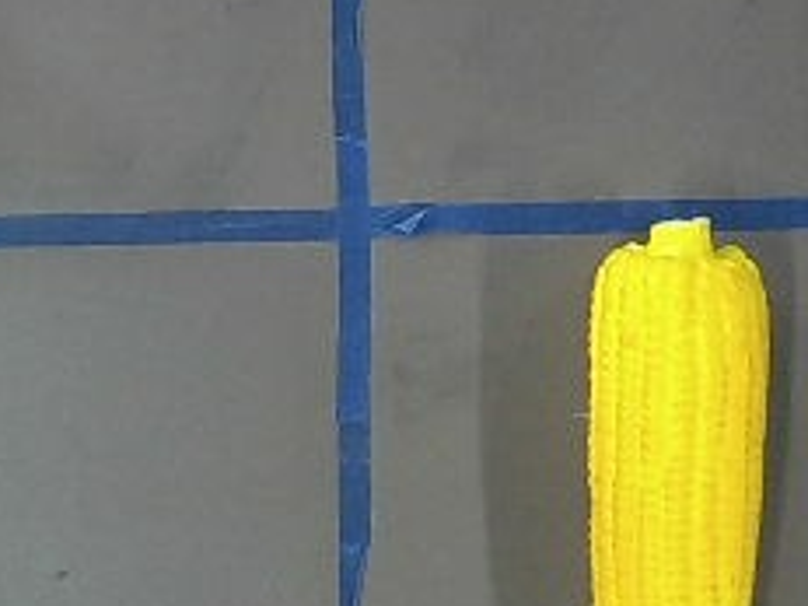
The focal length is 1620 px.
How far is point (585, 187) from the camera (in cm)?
50.0
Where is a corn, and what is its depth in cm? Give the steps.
Location: (680, 313)
Opposite edges: (593, 528), (757, 533)
Apparent span = sqrt((757 - 593)^2 + (533 - 528)^2) = 164 px
Real span ≈ 4.7 cm
Depth = focal length * real span / apparent span = 1620 * 4.7 / 164 = 46.4 cm
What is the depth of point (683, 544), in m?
0.465
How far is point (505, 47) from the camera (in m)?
0.497
